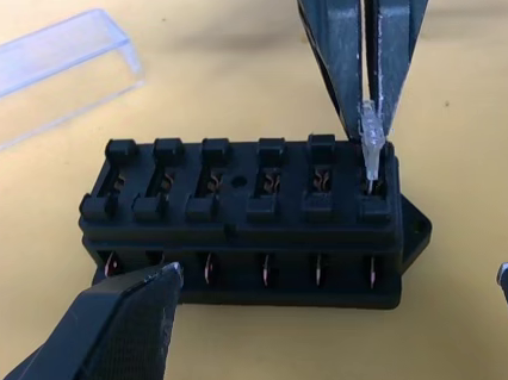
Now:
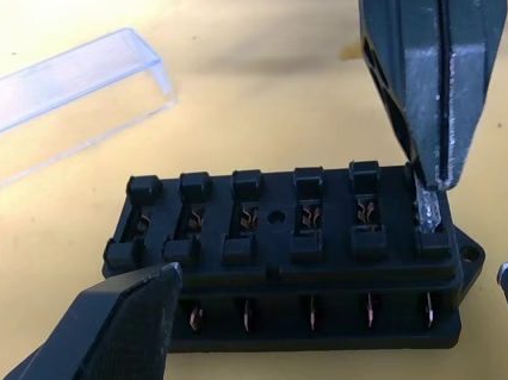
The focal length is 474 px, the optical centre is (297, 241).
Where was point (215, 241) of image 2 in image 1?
[180, 199]
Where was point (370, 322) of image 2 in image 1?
[318, 280]
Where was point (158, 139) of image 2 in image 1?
[127, 116]
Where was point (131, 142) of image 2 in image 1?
[102, 118]
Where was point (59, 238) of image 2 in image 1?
[33, 208]
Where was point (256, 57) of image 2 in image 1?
[223, 39]
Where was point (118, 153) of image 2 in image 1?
[89, 128]
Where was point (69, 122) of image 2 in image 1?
[41, 99]
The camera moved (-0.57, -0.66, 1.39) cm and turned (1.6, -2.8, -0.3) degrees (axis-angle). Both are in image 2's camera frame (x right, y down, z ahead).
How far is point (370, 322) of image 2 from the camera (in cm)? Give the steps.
Match in image 1: (318, 280)
Lens distortion: small
Corrected for the turn = (318, 280) rotated by (-1.6, 2.8, 0.3) degrees = (341, 294)
Disparity in x = 341 - 370 = -29 px
Pixels from centre = 341 - 297 = 44 px
Depth = (focal length * move right - pixels from centre * move ahead) / disparity = (474 * (-0.57) - 44 * 1.39) / (-29) = (-270.18 - 61.16) / (-29) = -331.34 / (-29) = 11.4 cm
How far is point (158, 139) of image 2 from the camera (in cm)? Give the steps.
Match in image 1: (127, 116)
Lens distortion: small
Corrected for the turn = (127, 116) rotated by (-1.6, 2.8, 0.3) degrees = (154, 131)
Disparity in y = 131 - 139 = -8 px, too small to triangulate
Depth ~ 19.3 cm
